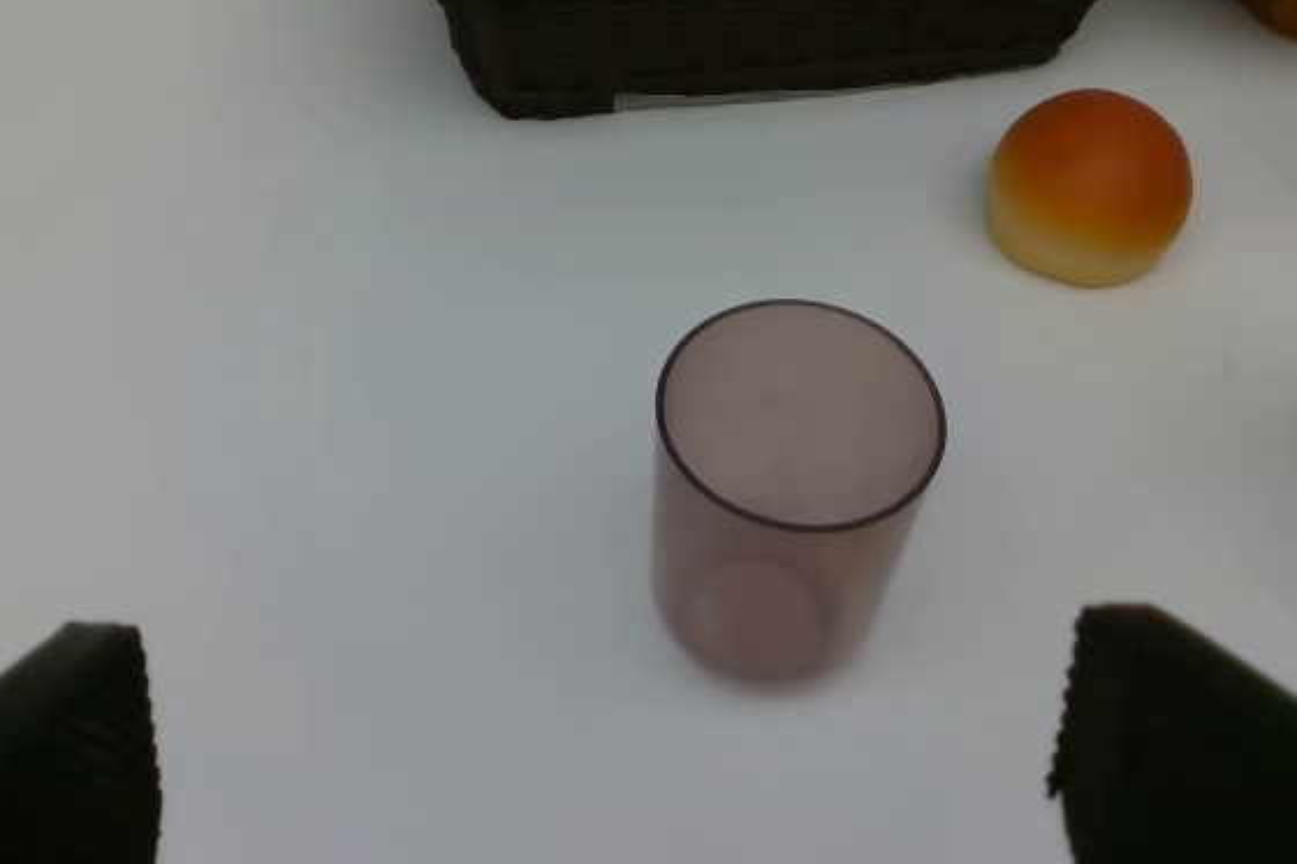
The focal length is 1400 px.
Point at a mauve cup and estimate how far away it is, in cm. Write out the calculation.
Pixel: (800, 413)
Edge pixels: (795, 678), (802, 302)
Span in pixels = sqrt((802 - 795)^2 + (678 - 302)^2) = 376 px
Actual span ≈ 10.1 cm
Distance from the camera = focal length * actual span / span in pixels = 1400 * 10.1 / 376 = 37.6 cm
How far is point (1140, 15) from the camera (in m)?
0.578
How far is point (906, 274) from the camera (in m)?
0.488
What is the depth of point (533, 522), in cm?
42.5
